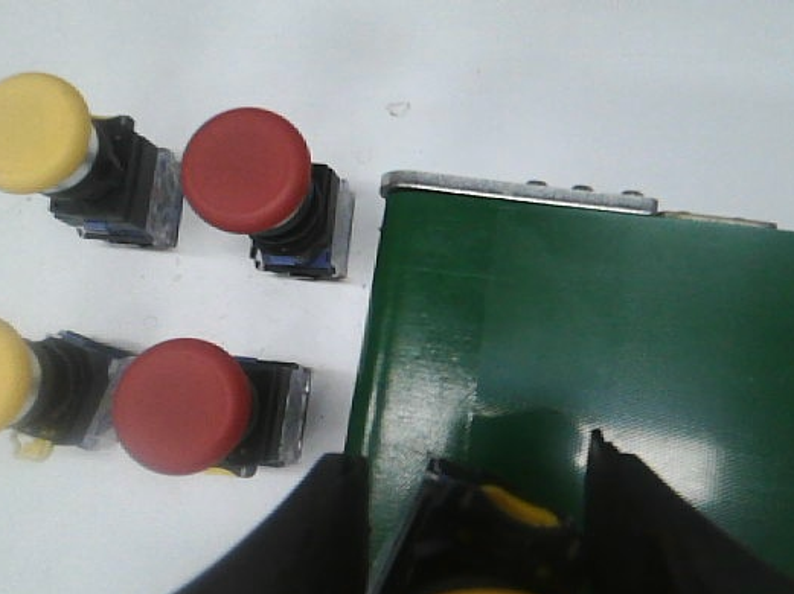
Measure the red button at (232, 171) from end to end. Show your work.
Actual size ≈ 3.7 cm
Opposite edges: (182, 171), (310, 171)
Apparent size = 310 - 182 = 128 px
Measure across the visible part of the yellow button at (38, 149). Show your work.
Actual size ≈ 3.5 cm
Opposite edges: (38, 73), (38, 191)
Apparent size = 191 - 73 = 118 px
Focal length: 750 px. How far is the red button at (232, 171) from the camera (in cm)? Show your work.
Distance = focal length · actual size / apparent size = 750 · 3.7 / 128 = 21.7 cm
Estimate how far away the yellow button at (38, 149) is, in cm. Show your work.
Distance = focal length · actual size / apparent size = 750 · 3.5 / 118 = 22.2 cm
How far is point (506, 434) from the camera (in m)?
0.206
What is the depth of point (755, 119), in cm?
28.5
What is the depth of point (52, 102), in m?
0.222
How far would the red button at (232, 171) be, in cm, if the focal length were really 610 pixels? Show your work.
Distance = focal length · actual size / apparent size = 610 · 3.7 / 128 = 17.6 cm
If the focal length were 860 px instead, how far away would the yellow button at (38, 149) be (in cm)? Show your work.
Distance = focal length · actual size / apparent size = 860 · 3.5 / 118 = 25.5 cm
